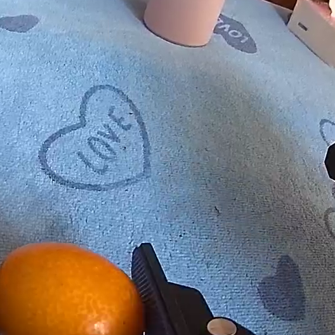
> Estimate the true distance between the surface at (132,186) and the orange fruit near (66,310).
The direct distance between the surface at (132,186) and the orange fruit near (66,310) works out to 0.110 m.
> Estimate the true distance between the surface at (55,151) and the surface at (260,136).
The direct distance between the surface at (55,151) and the surface at (260,136) works out to 0.142 m.
> Estimate the true distance between the surface at (6,212) and the surface at (23,27).
The direct distance between the surface at (6,212) and the surface at (23,27) works out to 0.160 m.
> Estimate the true distance between the surface at (256,202) and the surface at (40,251).
The direct distance between the surface at (256,202) and the surface at (40,251) works out to 0.148 m.
